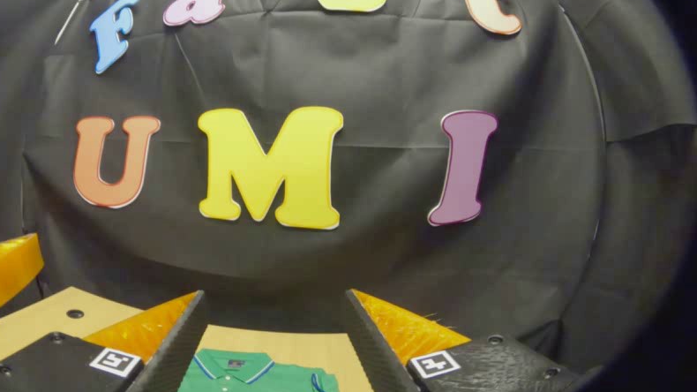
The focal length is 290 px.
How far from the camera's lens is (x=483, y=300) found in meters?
0.711

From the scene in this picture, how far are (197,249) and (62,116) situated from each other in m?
0.671

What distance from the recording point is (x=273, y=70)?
60.0 cm

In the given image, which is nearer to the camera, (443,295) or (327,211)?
(327,211)

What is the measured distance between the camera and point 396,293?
0.726 m

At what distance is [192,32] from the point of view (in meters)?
0.560

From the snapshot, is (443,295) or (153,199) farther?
(443,295)

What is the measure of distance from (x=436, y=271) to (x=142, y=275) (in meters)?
0.823

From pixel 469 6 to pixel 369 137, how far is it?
593 millimetres

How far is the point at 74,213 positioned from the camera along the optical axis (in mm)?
548

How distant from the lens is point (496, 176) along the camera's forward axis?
26.17 inches

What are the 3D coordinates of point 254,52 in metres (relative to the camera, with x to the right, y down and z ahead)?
(-0.218, -0.408, 0.592)

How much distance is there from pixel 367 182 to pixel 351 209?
0.080 m

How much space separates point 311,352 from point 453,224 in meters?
0.497

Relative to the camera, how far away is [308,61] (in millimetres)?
606

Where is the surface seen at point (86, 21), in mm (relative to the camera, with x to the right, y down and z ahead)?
(-903, -722, 474)

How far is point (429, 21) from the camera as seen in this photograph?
62.5 cm

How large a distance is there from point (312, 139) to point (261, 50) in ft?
0.968

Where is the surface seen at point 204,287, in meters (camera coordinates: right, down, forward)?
(-0.371, 0.294, 0.656)

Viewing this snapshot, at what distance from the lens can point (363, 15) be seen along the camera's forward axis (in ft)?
1.994
